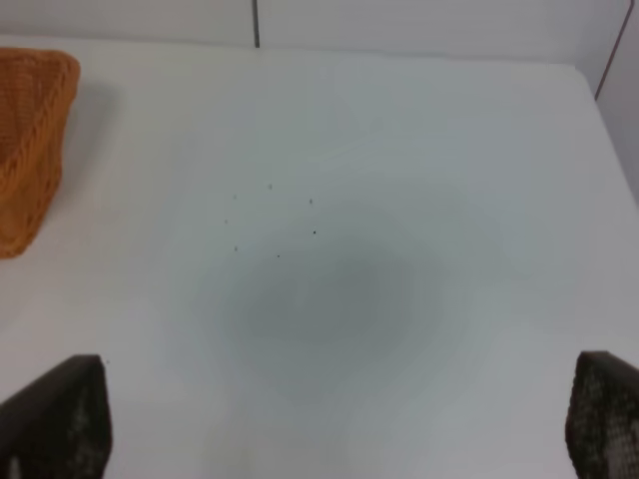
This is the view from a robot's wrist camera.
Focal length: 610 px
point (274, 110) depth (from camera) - 623 mm
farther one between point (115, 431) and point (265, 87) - point (265, 87)
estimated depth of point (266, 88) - 647 mm
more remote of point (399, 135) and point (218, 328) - point (399, 135)
